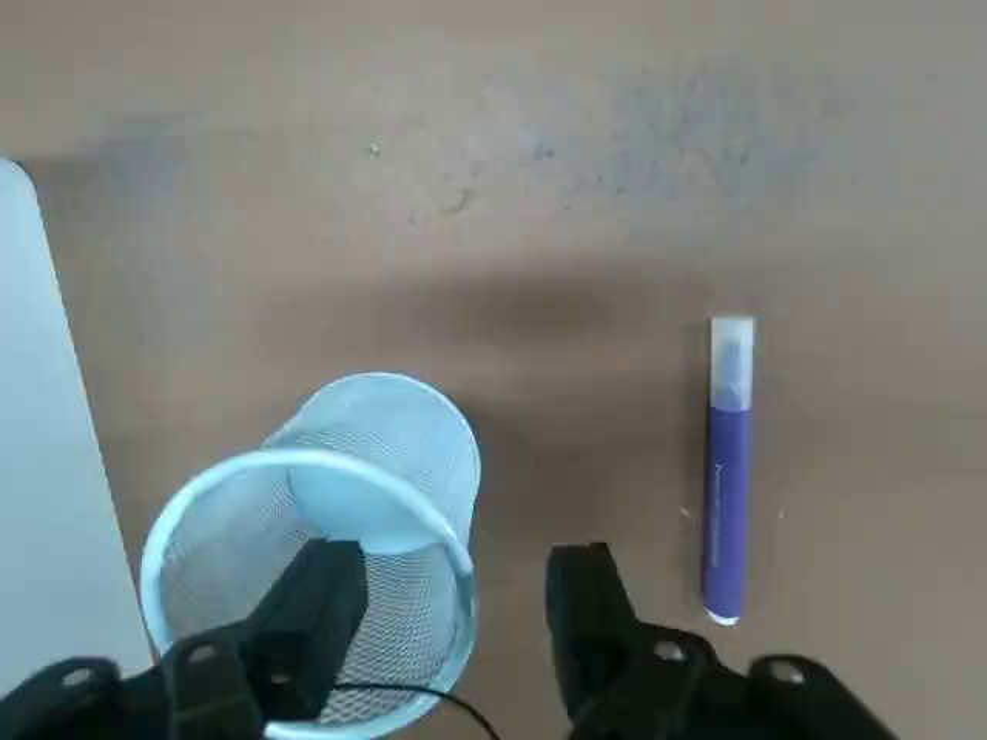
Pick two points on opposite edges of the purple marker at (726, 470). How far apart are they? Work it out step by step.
True size ≈ 1.6 cm
Edge pixels: (706, 470), (748, 471)
Size in pixels = √((748 - 706)² + (471 - 470)²) = 42 px
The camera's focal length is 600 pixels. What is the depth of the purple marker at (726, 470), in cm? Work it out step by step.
Distance = focal length × true size / size in pixels = 600 × 1.6 / 42 = 22.9 cm
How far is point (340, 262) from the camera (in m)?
0.229
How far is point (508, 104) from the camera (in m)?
0.214
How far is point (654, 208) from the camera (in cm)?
22.2
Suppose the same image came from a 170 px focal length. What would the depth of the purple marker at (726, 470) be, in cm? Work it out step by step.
Distance = focal length × true size / size in pixels = 170 × 1.6 / 42 = 6.5 cm
